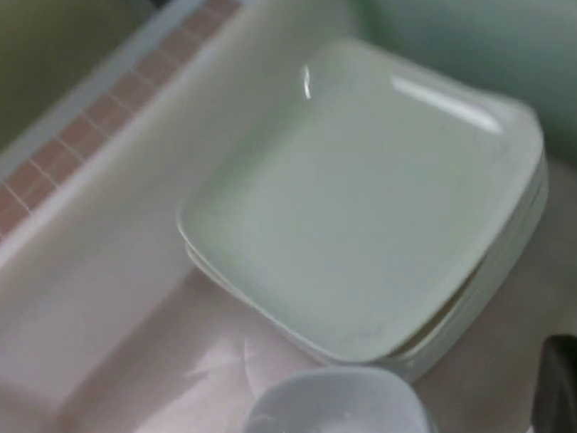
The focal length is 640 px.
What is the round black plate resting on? There is no round black plate; the plate in view is pale and square with rounded corners, and it rests on another pale dish.
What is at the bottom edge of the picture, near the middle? It is a small whitish dish with rounded corners, partly cut off by the edge.
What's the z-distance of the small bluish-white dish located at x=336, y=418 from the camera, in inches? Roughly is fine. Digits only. 16
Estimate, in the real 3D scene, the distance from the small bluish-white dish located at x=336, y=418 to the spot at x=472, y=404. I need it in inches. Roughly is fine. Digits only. 4
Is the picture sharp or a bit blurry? A bit blurry
